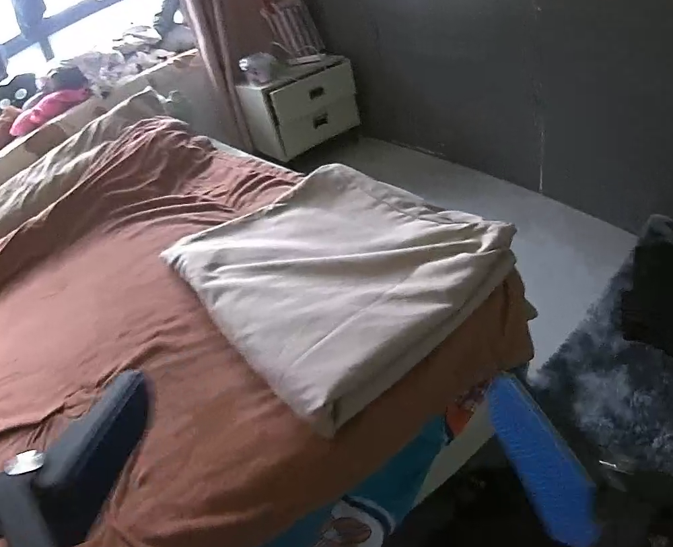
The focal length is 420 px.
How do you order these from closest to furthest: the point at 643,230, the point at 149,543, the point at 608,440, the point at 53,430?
the point at 149,543, the point at 53,430, the point at 608,440, the point at 643,230

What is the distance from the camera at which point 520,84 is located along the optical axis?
1.418 metres

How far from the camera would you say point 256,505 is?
0.307 m

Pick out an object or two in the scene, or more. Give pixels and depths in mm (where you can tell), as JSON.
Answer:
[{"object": "window", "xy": [11, 5]}, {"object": "cloth", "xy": [341, 287], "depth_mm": 431}]

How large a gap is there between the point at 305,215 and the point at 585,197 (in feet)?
4.454

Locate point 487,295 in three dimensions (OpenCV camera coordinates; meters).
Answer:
(0.145, 0.022, 0.386)

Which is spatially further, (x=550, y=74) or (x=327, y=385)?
(x=550, y=74)

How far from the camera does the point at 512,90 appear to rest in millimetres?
1462

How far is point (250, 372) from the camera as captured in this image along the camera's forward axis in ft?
1.352

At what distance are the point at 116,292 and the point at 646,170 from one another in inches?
63.26

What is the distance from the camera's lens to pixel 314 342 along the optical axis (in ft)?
1.246

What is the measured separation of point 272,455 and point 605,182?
60.92 inches

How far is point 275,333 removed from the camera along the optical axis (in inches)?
15.86

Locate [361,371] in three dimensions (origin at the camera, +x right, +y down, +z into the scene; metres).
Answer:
(0.021, 0.081, 0.344)

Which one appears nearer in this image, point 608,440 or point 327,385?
point 327,385

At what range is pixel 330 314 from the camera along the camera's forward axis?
40.4cm

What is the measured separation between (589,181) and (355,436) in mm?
1505

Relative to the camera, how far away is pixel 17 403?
1.396 ft
